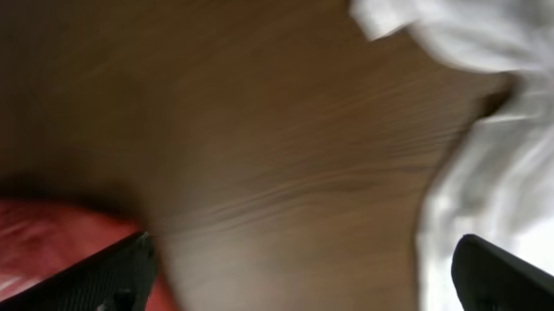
Please report the distance between the lens and the white shirt at column 527, row 102. Estimated at 196 millimetres.
The white shirt at column 527, row 102 left of the gripper? No
Based on the wrist camera, what up or down move of the end effector aligns it with the white shirt at column 527, row 102? Jog 5 millimetres up.
